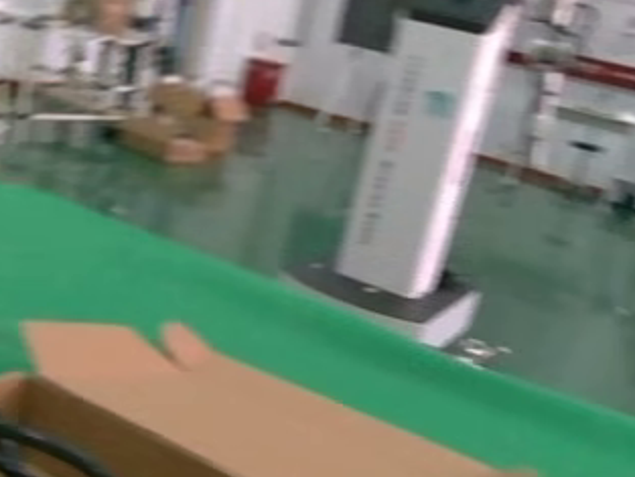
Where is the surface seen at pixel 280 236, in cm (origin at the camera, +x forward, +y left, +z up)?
(385.9, 18.0, 0.7)

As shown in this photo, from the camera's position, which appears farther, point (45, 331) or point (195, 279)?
point (195, 279)

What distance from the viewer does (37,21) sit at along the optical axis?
15.424 feet

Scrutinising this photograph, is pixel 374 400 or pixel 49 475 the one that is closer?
pixel 49 475

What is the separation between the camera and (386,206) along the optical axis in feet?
8.273

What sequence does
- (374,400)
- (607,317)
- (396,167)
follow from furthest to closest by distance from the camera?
1. (607,317)
2. (396,167)
3. (374,400)

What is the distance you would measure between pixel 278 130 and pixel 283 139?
0.181 meters

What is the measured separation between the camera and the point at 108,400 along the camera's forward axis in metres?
0.437

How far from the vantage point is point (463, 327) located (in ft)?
9.351

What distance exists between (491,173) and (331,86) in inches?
67.43

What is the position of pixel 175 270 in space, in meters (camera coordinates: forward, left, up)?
(0.813, 0.146, -0.034)

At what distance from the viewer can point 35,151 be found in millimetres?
4522

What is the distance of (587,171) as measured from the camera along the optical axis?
238.60 inches

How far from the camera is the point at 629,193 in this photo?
5.951m

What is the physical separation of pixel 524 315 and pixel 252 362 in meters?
2.970

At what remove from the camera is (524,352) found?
3.041 m

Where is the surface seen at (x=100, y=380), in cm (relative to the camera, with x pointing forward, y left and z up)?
(47.4, 13.2, -8.6)

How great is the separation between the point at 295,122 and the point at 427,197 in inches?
167.13

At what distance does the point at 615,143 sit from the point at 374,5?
204.3 centimetres

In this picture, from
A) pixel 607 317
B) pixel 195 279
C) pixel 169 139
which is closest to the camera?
pixel 195 279

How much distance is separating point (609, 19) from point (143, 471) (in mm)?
6369

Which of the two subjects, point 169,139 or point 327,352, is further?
point 169,139

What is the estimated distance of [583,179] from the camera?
6.079 meters
